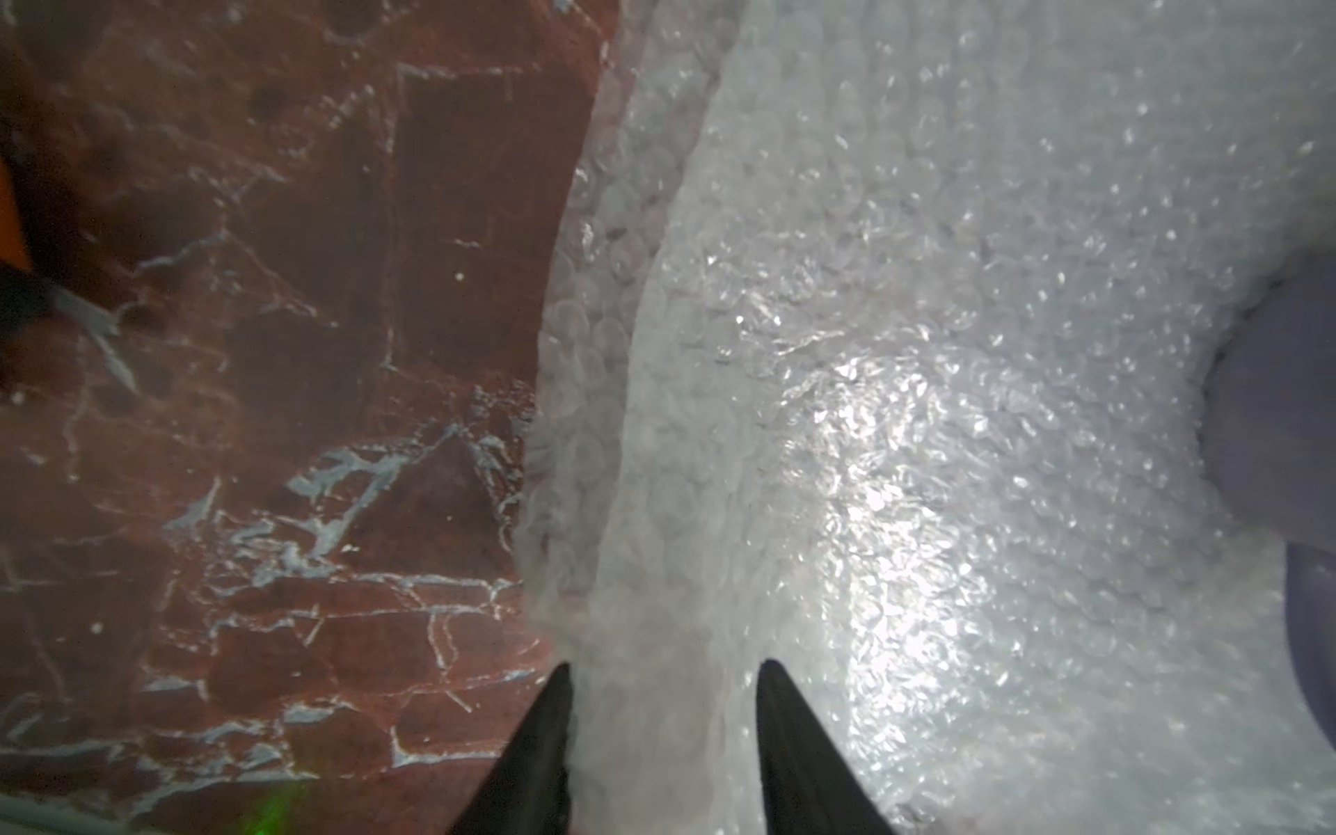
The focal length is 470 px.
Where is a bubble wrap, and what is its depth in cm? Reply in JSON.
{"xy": [929, 230], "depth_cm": 10.5}
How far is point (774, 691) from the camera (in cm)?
8.3
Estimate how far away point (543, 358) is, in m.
0.116
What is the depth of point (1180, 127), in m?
0.103
